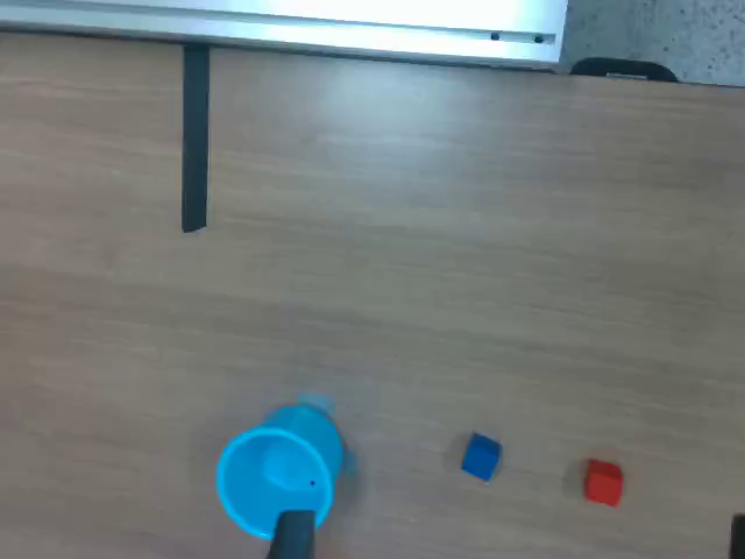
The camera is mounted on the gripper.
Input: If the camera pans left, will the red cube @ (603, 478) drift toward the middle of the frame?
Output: no
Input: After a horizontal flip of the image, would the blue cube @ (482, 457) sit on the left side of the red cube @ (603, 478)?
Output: no
